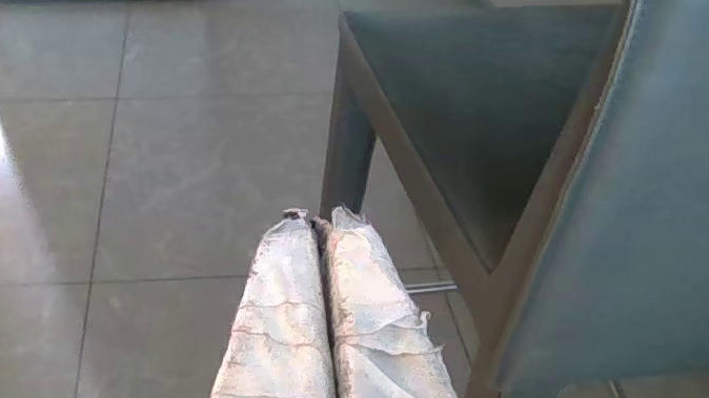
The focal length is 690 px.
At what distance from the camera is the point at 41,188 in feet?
4.120

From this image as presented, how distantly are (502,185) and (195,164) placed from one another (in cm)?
99.7

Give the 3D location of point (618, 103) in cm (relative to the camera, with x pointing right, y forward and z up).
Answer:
(9.8, 27.9, 3.5)

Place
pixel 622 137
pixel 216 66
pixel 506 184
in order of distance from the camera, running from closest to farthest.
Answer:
pixel 622 137 → pixel 506 184 → pixel 216 66

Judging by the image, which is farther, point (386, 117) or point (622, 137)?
point (386, 117)

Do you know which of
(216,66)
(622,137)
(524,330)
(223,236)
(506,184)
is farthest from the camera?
(216,66)

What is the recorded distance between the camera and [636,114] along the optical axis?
0.913 feet

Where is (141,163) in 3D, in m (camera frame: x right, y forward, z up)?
(-0.436, 1.359, 0.074)

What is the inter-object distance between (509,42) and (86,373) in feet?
2.394

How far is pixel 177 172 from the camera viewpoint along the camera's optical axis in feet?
4.425

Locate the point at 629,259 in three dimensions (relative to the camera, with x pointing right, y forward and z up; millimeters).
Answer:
(123, 327, -29)

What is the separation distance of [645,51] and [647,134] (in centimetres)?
3.4

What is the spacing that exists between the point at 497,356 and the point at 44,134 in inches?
49.86

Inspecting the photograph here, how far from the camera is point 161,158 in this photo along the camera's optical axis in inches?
54.32

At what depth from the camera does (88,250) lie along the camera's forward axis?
1.146 meters

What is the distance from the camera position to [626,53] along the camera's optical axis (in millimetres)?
269

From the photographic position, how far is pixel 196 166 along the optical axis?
1369 mm

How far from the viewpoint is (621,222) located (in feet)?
1.017

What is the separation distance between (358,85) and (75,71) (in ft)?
3.974

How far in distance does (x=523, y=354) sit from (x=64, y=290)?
900 mm

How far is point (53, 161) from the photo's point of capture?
133.0 centimetres

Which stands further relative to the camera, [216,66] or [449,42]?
[216,66]

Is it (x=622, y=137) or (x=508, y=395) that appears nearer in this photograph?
(x=622, y=137)
